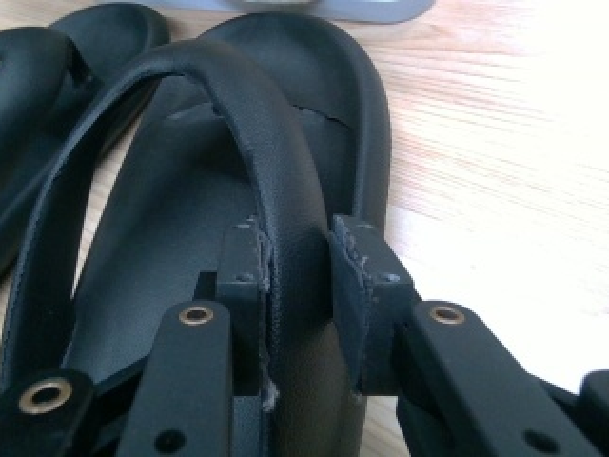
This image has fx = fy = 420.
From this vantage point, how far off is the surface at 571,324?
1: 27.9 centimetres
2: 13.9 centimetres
2: 13.9 centimetres
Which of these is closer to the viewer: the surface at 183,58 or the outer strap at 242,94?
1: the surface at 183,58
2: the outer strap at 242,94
2: the outer strap at 242,94
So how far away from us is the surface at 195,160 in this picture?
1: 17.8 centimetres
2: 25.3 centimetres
1: 17.8 centimetres
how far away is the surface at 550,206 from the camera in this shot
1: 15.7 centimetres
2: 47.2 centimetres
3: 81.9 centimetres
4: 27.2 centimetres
1: 15.7 centimetres
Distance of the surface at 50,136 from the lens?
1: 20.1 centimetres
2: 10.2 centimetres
1: 20.1 centimetres
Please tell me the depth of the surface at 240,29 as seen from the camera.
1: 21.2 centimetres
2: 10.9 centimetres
1: 21.2 centimetres
